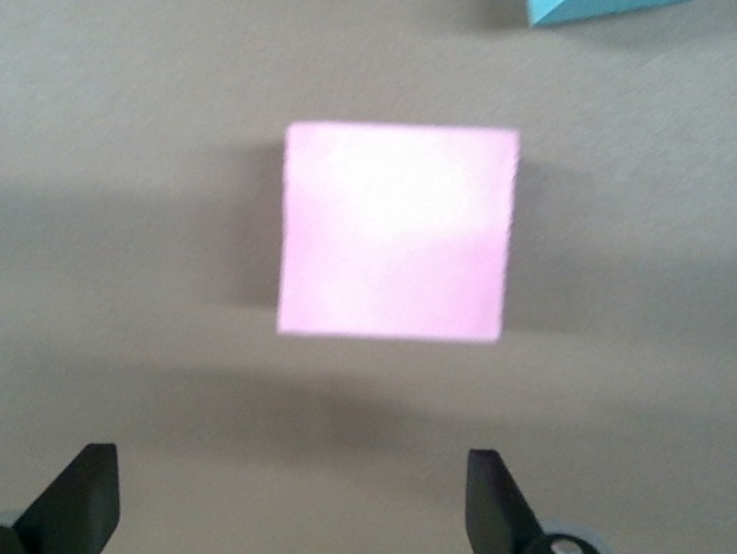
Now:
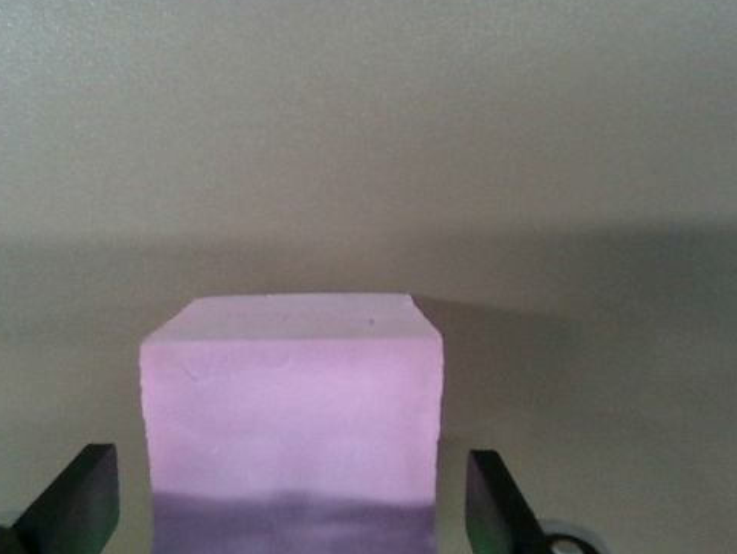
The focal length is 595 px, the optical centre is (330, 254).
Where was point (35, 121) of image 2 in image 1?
out of view
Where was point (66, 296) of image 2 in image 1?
out of view
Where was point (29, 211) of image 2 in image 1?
out of view
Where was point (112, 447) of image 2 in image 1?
on the gripper
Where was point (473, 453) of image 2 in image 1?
on the gripper
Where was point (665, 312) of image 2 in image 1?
out of view
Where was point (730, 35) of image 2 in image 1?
out of view
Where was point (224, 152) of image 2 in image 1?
out of view
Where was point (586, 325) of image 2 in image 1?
out of view
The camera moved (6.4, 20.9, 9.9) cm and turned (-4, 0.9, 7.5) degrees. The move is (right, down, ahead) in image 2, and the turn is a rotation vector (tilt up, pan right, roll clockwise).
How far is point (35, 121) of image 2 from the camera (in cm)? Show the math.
In image 1: out of view, so can't triangulate
Depth ≈ 16.7 cm
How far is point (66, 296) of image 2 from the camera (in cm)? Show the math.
In image 1: out of view, so can't triangulate
Depth ≈ 17.7 cm
